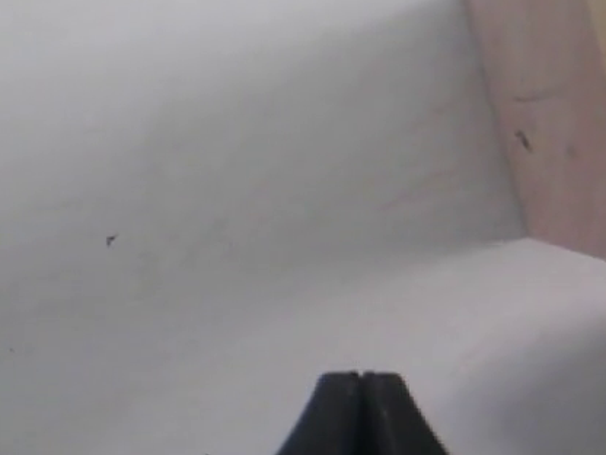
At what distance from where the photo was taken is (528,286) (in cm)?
21.7

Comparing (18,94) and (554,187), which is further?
(18,94)

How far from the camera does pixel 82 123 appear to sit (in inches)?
8.33

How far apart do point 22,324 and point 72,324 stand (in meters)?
0.014

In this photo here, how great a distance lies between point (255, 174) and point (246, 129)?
0.013m

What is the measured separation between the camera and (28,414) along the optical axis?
21.8 centimetres

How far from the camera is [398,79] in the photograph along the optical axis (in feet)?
0.695

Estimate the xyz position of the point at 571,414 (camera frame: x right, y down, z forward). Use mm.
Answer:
(85, 59, 221)

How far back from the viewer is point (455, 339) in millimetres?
218

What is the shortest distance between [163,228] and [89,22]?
0.200ft

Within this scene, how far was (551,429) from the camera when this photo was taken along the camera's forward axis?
0.726 ft

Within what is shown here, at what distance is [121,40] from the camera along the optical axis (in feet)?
0.688

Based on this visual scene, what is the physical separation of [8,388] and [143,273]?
0.051 m

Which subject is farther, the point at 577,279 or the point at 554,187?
the point at 577,279

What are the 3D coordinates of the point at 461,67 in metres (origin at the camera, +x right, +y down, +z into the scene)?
(0.047, -0.048, 0.212)

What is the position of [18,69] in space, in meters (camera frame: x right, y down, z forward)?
(-0.079, -0.044, 0.210)

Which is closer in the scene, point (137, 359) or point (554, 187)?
point (554, 187)

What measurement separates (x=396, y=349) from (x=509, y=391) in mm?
38

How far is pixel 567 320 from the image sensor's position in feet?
0.717

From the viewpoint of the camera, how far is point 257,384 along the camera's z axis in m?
0.218
